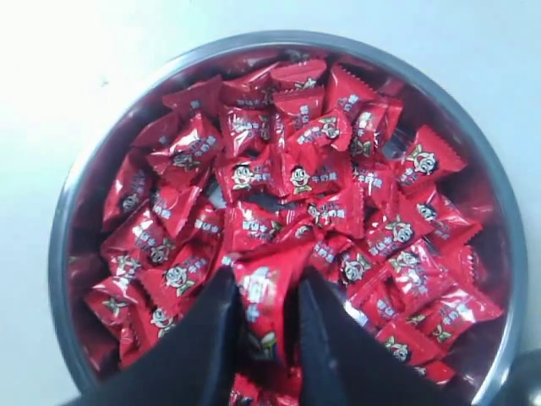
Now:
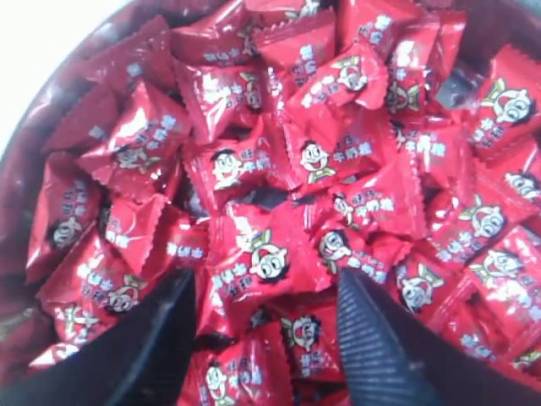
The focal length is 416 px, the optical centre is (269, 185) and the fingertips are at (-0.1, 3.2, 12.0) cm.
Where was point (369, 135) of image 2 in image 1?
[337, 168]
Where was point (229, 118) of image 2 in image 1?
[248, 144]
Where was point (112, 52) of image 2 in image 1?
[186, 92]
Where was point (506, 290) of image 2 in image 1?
[408, 275]
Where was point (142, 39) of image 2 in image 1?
[206, 87]
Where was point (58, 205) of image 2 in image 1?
[128, 184]
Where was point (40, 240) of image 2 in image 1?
[113, 205]
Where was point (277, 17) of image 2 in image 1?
[289, 85]
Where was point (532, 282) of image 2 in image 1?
[423, 271]
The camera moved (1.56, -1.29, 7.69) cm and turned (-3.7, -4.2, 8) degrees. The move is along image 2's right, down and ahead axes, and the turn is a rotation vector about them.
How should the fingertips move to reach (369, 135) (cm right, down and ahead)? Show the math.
In image 1: (337, 168)
Lens distortion: small
With the camera's turn undone = (337, 168) rotated by (3.7, 4.2, -8) degrees = (364, 129)
Disparity in y = 129 - 135 = -6 px, too small to triangulate
Depth by eye ≈ 14.5 cm
Right of the camera = (x - centre x) * depth / focal length = (369 - 269) * 14.5 / 416 = 3.5 cm
Down from the camera = (y - centre y) * depth / focal length = (135 - 185) * 14.5 / 416 = -1.7 cm
Offset = (right, down, depth) - fingertips = (3.5, -1.7, 14.5) - (-0.1, 3.2, 12.0) = (3.6, -4.9, 2.5) cm
Is that point where the fingertips would close? no
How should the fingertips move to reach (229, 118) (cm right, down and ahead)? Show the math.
In image 1: (248, 144)
Lens distortion: small
With the camera's turn undone = (248, 144) rotated by (3.7, 4.2, -8) degrees = (271, 118)
Disparity in x = 271 - 229 = 42 px
Pixels from centre = 271 - 269 = 2 px
Depth = (focal length * move right - pixels from centre * move ahead) / disparity = (416 * 1.56 - 2 * 7.69) / 42 = (648.96 - 15.38) / 42 = 633.58 / 42 = 15.1 cm
Right of the camera = (x - centre x) * depth / focal length = (229 - 269) * 15.1 / 416 = -1.5 cm
Down from the camera = (y - centre y) * depth / focal length = (118 - 185) * 15.1 / 416 = -2.4 cm
Offset = (right, down, depth) - fingertips = (-1.5, -2.4, 15.1) - (-0.1, 3.2, 12.0) = (-1.4, -5.6, 3.1) cm
Is that point where the fingertips would close? no
